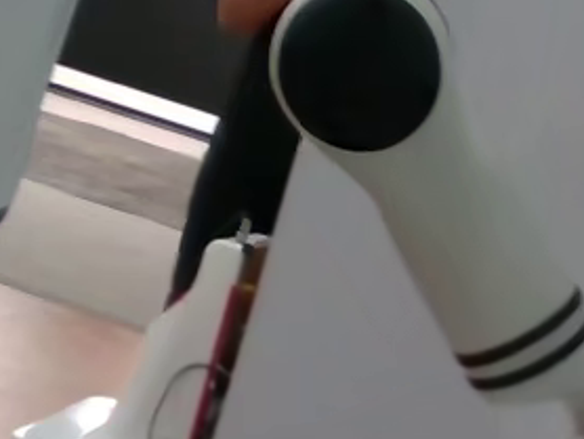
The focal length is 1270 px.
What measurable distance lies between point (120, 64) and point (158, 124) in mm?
298

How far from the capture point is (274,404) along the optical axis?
779mm

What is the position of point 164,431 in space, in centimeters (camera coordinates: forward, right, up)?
(194.3, -18.6, -31.5)

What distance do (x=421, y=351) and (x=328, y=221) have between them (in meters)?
0.095

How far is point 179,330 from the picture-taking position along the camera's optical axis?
6.351ft

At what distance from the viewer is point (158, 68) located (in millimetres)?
5314

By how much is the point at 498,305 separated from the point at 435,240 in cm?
3.5

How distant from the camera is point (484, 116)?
730 mm

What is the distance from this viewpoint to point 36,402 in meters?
2.709

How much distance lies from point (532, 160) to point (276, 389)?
0.684 feet

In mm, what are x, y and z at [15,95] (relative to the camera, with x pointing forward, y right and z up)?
(307, -64, 29)

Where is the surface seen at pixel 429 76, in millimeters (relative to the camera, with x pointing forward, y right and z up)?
(430, 47, 49)

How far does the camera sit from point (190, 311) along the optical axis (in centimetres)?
193.1

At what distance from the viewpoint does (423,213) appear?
455 mm

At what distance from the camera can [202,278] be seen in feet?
6.331

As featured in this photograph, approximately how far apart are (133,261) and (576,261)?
3.151 m

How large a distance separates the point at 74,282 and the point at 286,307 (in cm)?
279.3

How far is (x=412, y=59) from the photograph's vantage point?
1.402ft
